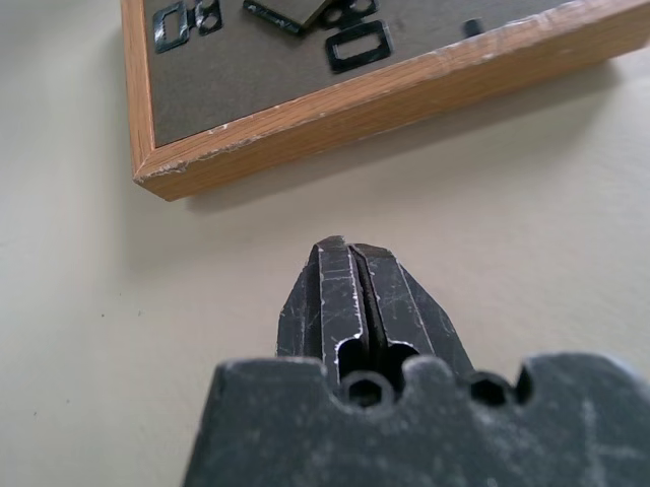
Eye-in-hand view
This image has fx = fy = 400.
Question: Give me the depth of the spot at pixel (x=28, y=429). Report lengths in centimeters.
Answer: 14.2

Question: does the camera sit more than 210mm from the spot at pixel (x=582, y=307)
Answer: no

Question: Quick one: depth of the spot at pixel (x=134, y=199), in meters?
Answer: 0.161

